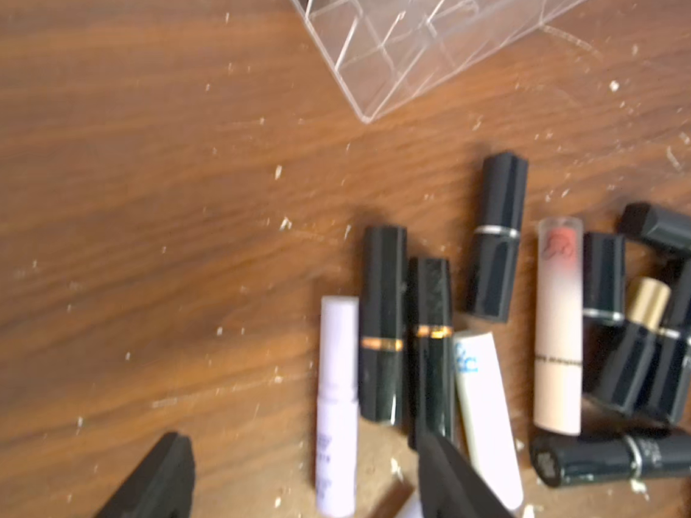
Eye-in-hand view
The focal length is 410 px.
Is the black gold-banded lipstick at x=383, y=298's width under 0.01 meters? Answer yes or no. No
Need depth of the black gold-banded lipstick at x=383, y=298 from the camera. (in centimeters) Roughly 18.1 centimeters.
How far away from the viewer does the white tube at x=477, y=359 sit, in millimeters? Roughly 182 millimeters.
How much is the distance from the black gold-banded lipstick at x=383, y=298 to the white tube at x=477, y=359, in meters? That's roughly 0.049 meters.
